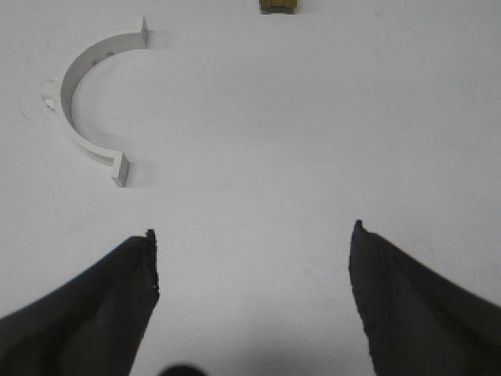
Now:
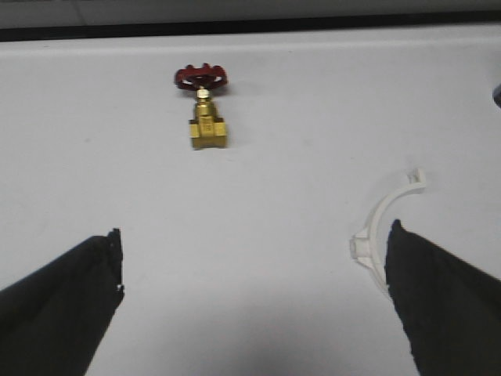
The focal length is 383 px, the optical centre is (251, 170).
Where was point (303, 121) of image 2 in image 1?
out of view
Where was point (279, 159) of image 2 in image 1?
[349, 27]
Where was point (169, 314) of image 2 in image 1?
[236, 156]
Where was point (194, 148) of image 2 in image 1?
[261, 12]
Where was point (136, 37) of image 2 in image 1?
out of view
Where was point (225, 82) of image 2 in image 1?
out of view
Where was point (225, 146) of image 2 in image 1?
[295, 11]
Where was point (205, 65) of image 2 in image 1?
out of view
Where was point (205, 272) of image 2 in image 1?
[272, 122]
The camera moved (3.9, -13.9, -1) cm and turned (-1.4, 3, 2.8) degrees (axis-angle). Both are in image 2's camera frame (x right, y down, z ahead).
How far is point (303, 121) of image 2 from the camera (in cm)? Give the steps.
Match in image 1: out of view, so can't triangulate
Depth by eye ≈ 39.8 cm
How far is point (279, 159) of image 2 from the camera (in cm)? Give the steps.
Match in image 1: (349, 27)
Lens distortion: small
Corrected for the turn = (349, 27) rotated by (1.4, -3, -2.8) degrees = (321, 14)
Disparity in y = 14 − 159 = -145 px
Pixels from centre = 14 − 170 = -156 px
Depth = (focal length × move down − pixels from centre × move ahead) / disparity = (383 × (-13.9) − (-156) × (-1)) / (-145) = (-5323.7 − 156) / (-145) = -5479.7 / (-145) = 37.8 cm
